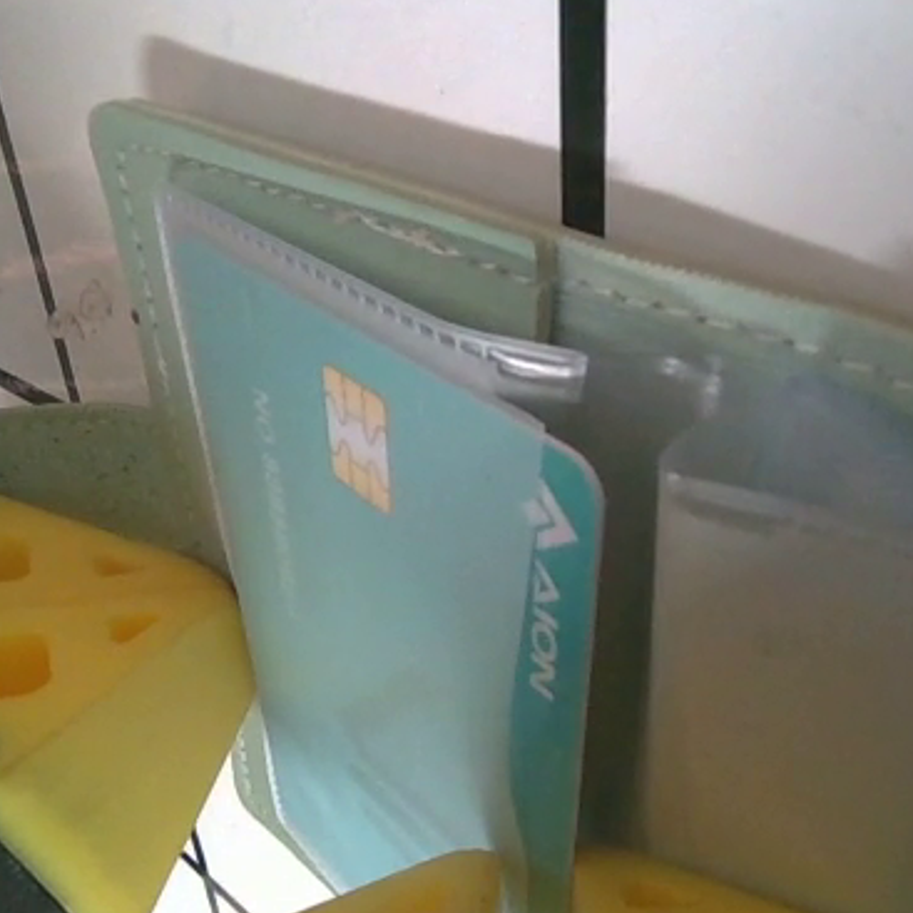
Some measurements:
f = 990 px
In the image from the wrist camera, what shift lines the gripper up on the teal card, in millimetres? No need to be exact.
Shift it 11 mm left and 35 mm up.
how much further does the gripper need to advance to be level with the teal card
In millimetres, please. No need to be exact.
Roughly 6 mm.
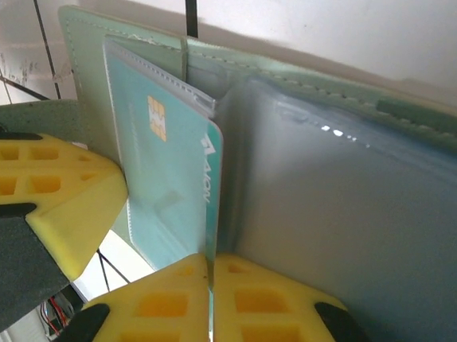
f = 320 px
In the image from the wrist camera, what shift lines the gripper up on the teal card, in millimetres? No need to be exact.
Shift it 11 mm left and 37 mm up.
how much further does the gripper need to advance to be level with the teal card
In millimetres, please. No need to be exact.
Roughly 9 mm.
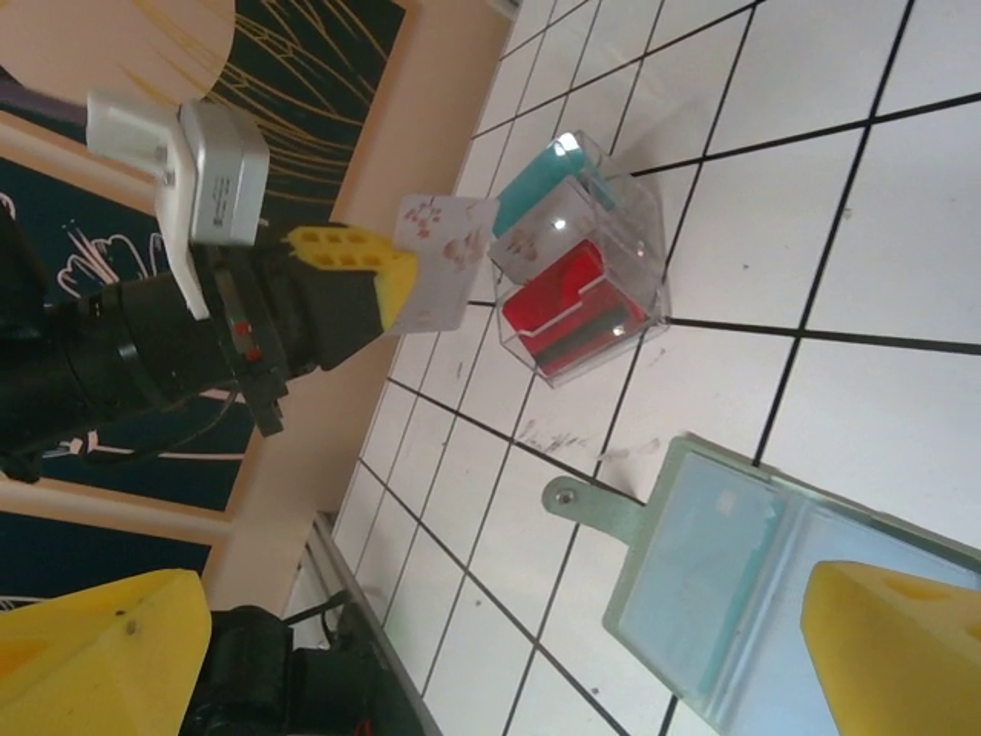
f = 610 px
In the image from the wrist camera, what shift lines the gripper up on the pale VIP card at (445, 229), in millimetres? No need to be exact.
Shift it 25 mm left and 3 mm up.
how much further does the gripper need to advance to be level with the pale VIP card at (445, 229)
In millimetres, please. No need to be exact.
Roughly 231 mm.
